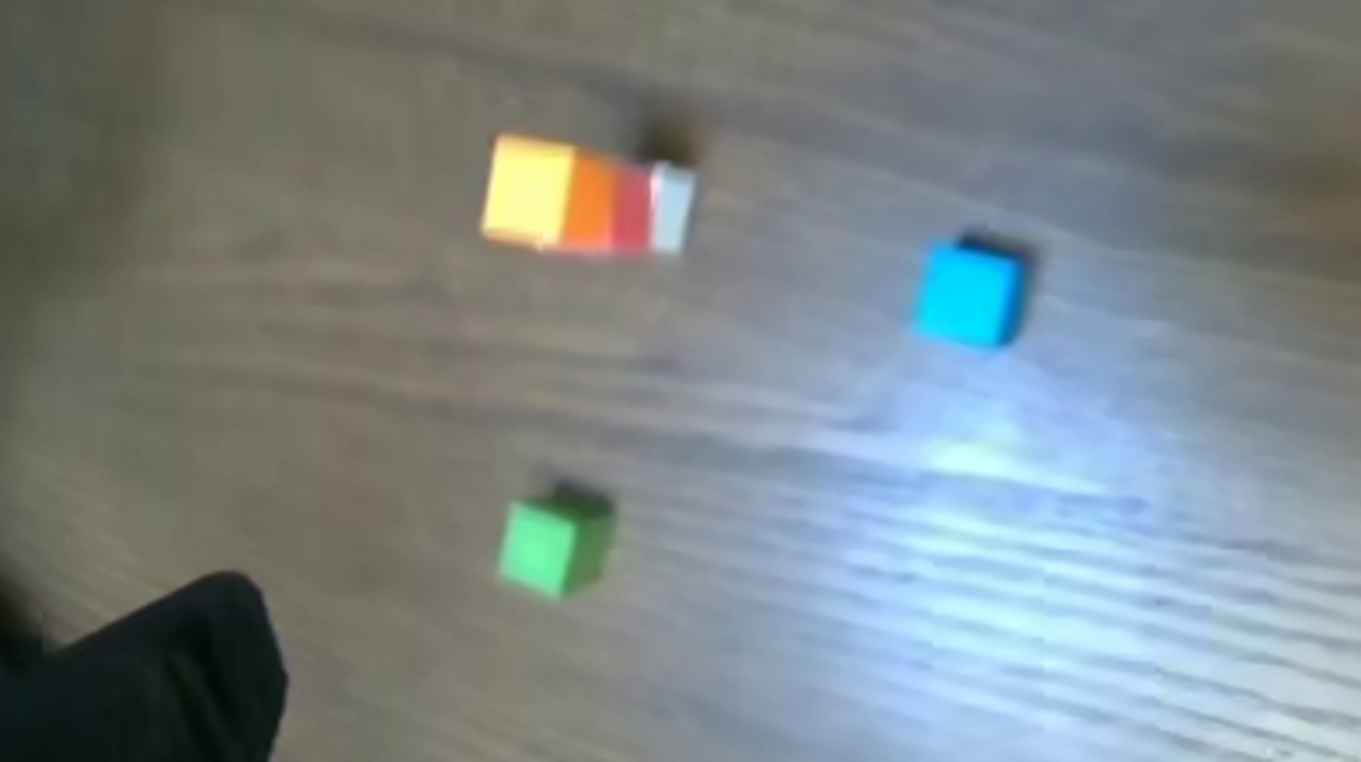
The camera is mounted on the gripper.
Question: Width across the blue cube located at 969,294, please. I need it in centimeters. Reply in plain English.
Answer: About 2.8 cm, judging by the image.

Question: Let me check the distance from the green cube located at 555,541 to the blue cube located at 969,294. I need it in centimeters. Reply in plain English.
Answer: Just about 16.3 cm.

